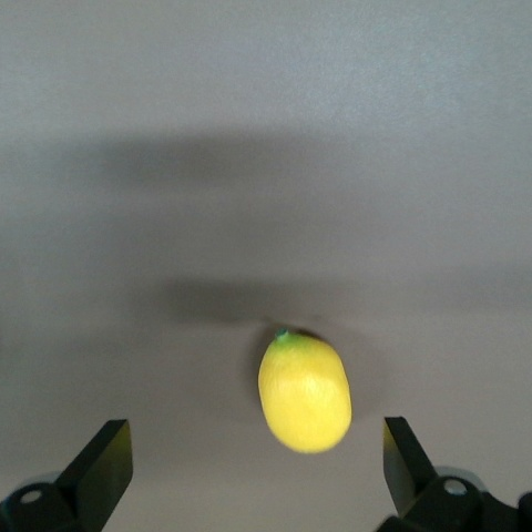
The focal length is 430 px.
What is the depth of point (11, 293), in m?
0.313
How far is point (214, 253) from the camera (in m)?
0.296
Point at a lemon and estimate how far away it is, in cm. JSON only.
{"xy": [304, 390], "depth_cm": 26.8}
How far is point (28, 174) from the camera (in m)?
0.283
